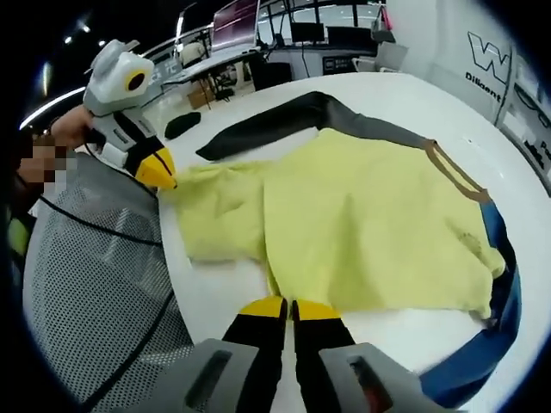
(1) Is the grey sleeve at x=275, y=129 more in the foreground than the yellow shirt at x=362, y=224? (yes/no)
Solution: No
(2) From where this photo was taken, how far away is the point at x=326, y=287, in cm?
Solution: Somewhere near 12.0 centimeters.
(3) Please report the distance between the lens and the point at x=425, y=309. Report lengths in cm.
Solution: Maybe 10.2 centimeters.
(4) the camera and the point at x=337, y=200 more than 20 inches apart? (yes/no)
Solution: No
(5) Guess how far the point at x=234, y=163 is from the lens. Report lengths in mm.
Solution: 231 millimeters or so.
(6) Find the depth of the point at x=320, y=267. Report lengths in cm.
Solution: Depth: 12.6 centimeters.
